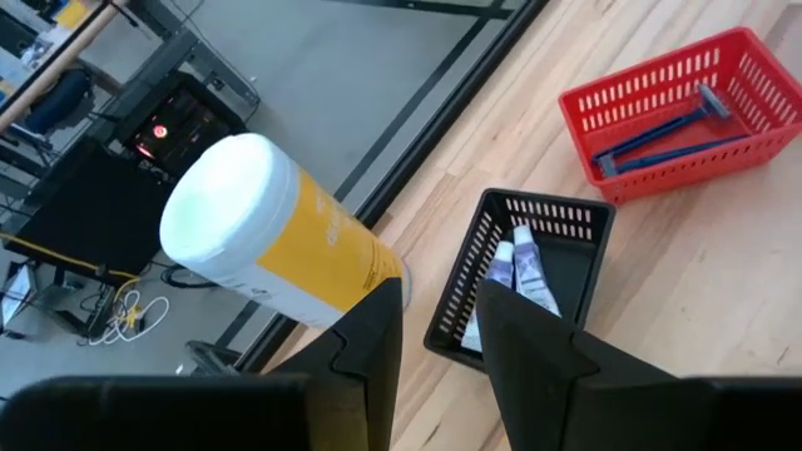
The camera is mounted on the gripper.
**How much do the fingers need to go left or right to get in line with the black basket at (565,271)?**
About 13.2 centimeters right, I think.

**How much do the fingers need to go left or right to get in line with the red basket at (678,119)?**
About 23.8 centimeters right, I think.

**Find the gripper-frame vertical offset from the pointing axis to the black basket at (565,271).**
Move 10.1 centimeters down.

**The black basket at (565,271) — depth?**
35.8 centimeters or so.

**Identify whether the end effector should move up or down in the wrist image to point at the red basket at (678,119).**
The answer is up.

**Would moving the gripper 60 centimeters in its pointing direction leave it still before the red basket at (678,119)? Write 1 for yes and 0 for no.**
0

